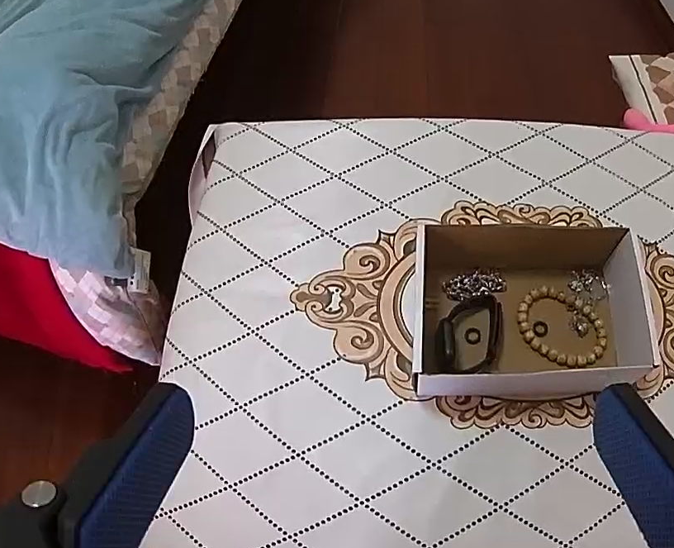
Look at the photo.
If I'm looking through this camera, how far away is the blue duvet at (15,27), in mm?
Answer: 446 millimeters
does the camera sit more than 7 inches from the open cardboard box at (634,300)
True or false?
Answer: True
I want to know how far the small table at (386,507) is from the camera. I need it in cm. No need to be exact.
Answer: 35 centimeters
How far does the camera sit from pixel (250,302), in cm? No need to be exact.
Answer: 45 centimeters
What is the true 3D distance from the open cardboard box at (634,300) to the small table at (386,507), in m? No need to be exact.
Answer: 0.25 meters
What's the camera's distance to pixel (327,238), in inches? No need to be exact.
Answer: 18 inches
